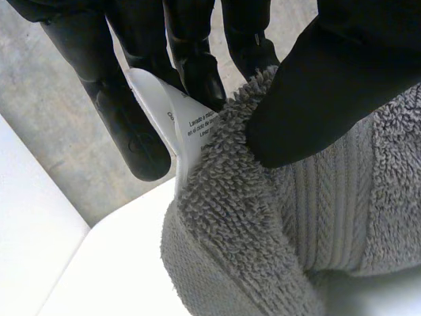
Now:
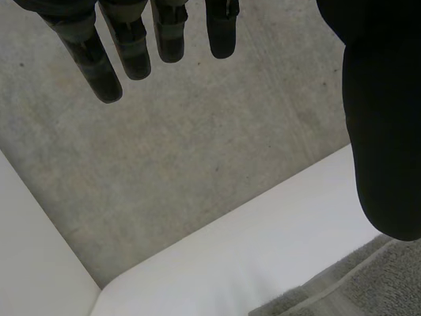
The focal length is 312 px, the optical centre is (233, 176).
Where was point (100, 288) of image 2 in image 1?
[90, 227]
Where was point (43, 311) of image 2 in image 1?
[19, 243]
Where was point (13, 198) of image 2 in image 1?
out of view
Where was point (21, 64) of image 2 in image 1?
out of view
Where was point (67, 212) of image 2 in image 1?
[49, 143]
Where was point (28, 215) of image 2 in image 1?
[0, 141]
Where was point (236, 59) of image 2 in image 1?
out of view
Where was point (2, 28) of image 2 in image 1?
out of view
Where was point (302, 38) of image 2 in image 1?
out of view
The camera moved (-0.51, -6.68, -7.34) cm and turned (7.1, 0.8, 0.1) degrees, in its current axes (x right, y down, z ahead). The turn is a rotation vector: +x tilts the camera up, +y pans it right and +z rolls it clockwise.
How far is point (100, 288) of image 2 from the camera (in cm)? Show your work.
In image 1: (90, 227)
Lens distortion: small
With the camera's turn undone = (90, 227) rotated by (-7.1, -0.8, -0.1) degrees = (81, 268)
Shift in y = 268 - 288 = -20 px
Pixels from centre = 268 - 176 = 92 px
Depth = (focal length · move down - pixels from centre · move ahead) / shift = (312 · (-6.68) - 92 · (-7.34)) / (-20) = (-2084.16 - (-675.28)) / (-20) = -1408.88 / (-20) = 70.4 cm
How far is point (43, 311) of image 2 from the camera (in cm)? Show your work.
In image 1: (19, 243)
Lens distortion: small
With the camera's turn undone = (19, 243) rotated by (-7.1, -0.8, -0.1) degrees = (5, 286)
Shift in x = 5 - 43 = -38 px
Pixels from centre = 5 - 233 = -228 px
Depth = (focal length · move right - pixels from centre · move ahead) / shift = (312 · (-0.51) - (-228) · (-7.34)) / (-38) = (-159.12 - 1673.52) / (-38) = -1832.64 / (-38) = 48.2 cm
